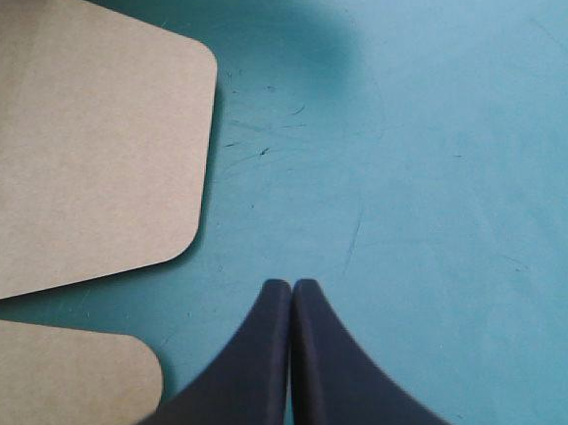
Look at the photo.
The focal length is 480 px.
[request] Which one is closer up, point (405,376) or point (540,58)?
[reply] point (405,376)
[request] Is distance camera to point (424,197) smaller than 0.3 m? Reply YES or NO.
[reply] YES
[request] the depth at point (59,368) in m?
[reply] 0.203 m
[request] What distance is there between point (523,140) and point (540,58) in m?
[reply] 0.057 m
